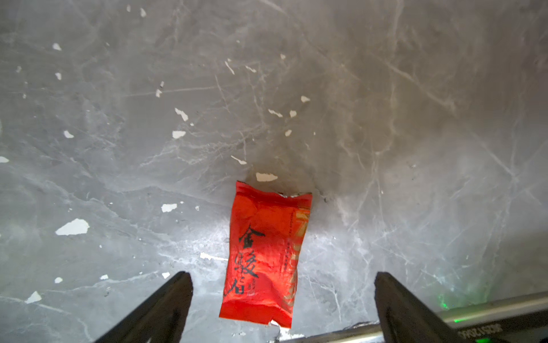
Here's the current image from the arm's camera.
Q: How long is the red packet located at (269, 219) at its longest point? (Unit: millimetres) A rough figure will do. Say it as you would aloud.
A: Ninety-three millimetres.
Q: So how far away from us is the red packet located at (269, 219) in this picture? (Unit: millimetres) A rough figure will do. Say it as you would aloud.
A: One hundred thirty-four millimetres.
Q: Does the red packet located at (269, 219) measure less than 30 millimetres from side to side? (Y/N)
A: N.
